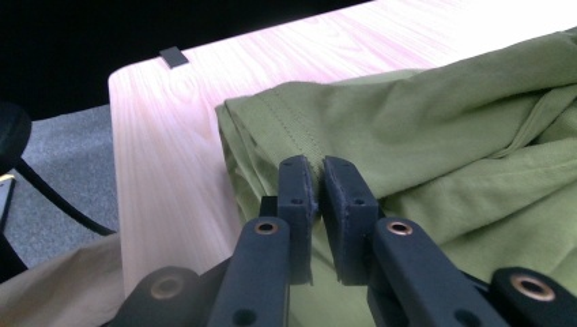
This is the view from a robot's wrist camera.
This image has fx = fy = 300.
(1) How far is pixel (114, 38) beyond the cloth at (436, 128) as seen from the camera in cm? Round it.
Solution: 92 cm
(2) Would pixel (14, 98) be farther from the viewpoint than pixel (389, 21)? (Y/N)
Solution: Y
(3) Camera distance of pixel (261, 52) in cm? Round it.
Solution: 33 cm
